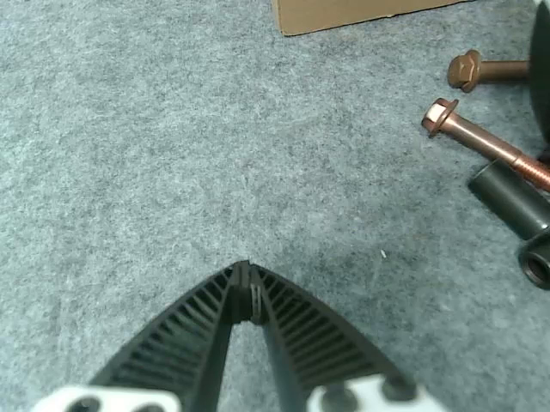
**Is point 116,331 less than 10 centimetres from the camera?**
no

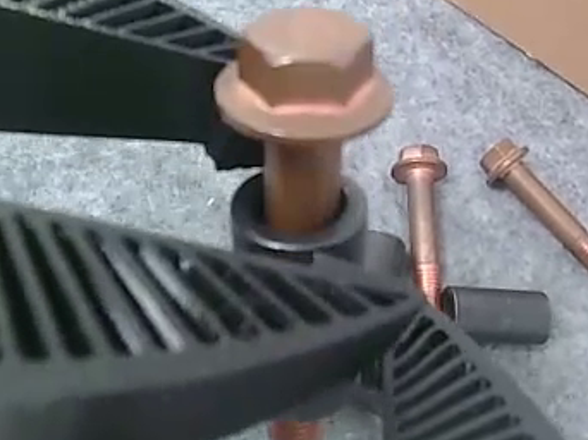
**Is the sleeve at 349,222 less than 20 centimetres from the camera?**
yes

